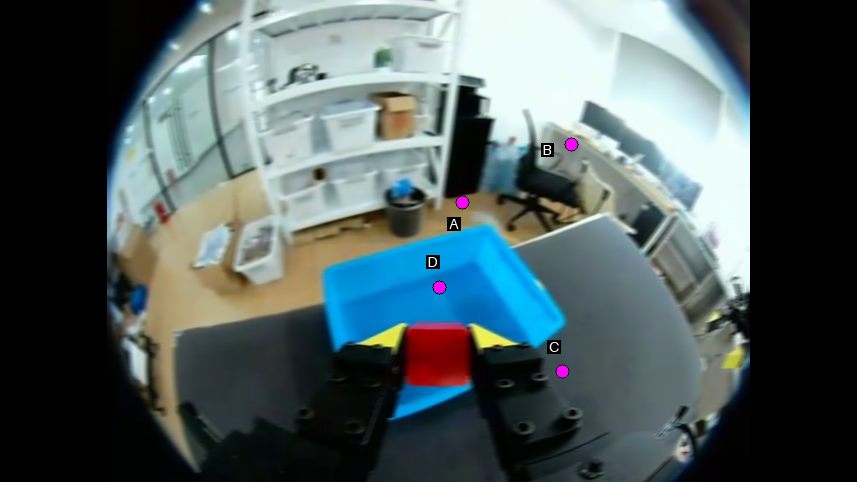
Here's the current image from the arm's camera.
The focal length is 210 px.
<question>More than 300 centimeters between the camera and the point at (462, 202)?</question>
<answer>No</answer>
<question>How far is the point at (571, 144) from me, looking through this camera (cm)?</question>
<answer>Around 197.5 centimeters</answer>
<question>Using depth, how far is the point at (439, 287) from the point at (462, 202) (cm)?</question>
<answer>Around 148.0 centimeters</answer>
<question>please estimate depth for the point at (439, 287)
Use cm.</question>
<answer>Around 29.5 centimeters</answer>
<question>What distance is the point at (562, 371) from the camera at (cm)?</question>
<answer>Around 21.6 centimeters</answer>
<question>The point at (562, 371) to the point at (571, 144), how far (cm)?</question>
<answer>Around 266.8 centimeters</answer>
